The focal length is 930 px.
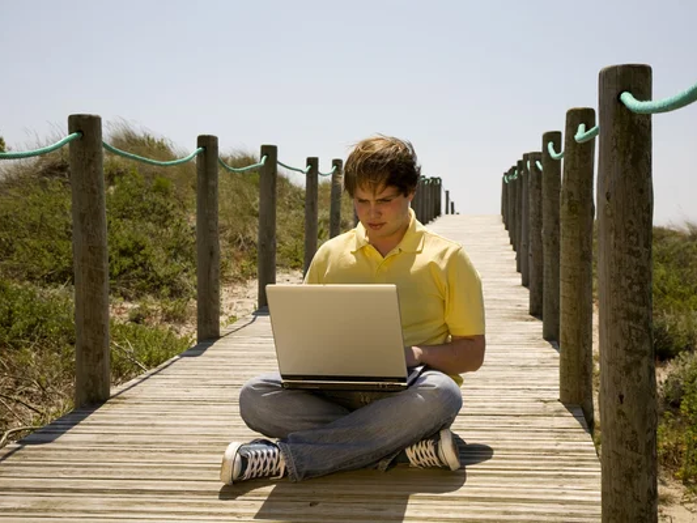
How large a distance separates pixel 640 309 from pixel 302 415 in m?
1.36

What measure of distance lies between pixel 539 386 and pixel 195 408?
1662mm

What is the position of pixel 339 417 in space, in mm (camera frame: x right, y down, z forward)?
(-32, 547, 3264)

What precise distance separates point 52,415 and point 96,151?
208cm

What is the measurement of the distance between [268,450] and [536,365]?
2.41 m

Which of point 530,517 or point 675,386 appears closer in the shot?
point 530,517

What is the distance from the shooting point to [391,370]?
3036 mm

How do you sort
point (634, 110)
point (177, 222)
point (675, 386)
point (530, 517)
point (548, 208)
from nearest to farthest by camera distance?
point (634, 110) < point (530, 517) < point (548, 208) < point (675, 386) < point (177, 222)

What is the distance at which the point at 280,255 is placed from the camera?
43.7 ft

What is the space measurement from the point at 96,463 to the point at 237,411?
911 mm

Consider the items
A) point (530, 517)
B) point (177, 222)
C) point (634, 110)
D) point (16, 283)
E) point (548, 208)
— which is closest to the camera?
point (634, 110)

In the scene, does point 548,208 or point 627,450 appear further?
point 548,208

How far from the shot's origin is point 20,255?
31.0 feet

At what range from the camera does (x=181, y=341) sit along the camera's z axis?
7.41 meters

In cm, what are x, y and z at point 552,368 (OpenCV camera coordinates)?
(110, 58, 503)

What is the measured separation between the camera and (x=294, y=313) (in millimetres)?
2948

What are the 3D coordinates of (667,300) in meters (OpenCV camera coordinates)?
(3.74, 0.45, 10.89)

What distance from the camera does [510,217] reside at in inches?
549

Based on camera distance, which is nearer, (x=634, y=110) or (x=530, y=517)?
(x=634, y=110)

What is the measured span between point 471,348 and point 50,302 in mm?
5255

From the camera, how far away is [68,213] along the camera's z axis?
10.6m

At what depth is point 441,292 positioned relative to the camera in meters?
3.30

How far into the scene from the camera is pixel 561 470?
3179 millimetres
